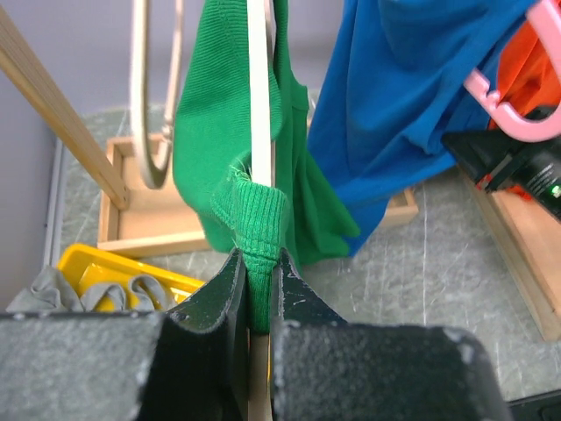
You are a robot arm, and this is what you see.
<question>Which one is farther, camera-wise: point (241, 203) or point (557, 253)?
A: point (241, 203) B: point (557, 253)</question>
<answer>B: point (557, 253)</answer>
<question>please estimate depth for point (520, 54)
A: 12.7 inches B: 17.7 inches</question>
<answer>B: 17.7 inches</answer>
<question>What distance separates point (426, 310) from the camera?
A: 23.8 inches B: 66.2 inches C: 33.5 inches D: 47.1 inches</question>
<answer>A: 23.8 inches</answer>
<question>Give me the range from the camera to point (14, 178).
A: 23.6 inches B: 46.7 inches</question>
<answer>A: 23.6 inches</answer>
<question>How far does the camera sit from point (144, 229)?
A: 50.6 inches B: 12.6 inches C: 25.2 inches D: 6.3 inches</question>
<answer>C: 25.2 inches</answer>
